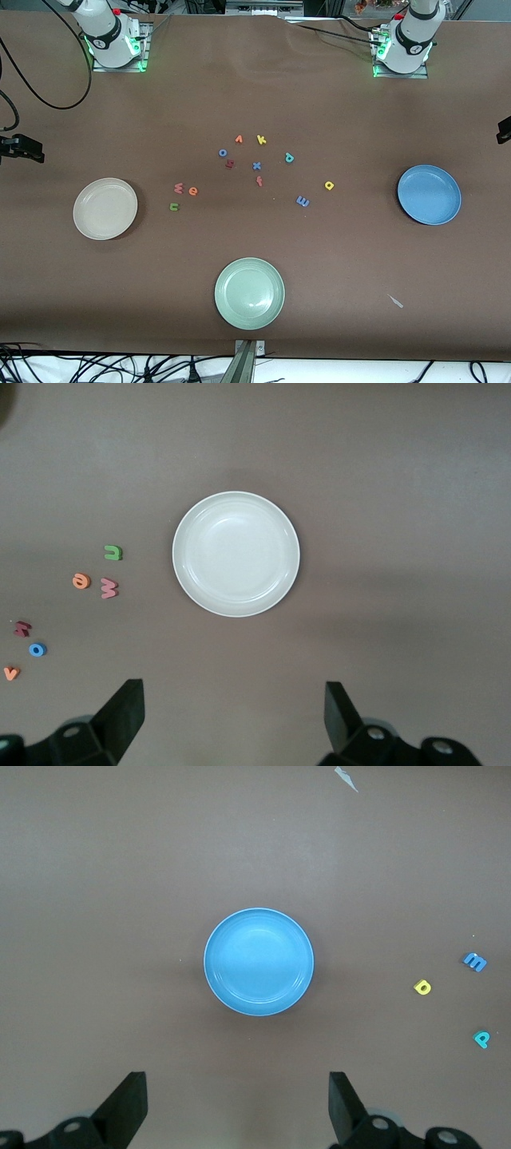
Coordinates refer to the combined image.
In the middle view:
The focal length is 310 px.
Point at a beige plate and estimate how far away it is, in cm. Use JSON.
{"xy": [237, 554], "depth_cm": 50.1}
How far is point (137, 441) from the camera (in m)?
0.470
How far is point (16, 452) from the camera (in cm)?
48.0
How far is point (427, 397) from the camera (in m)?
0.446
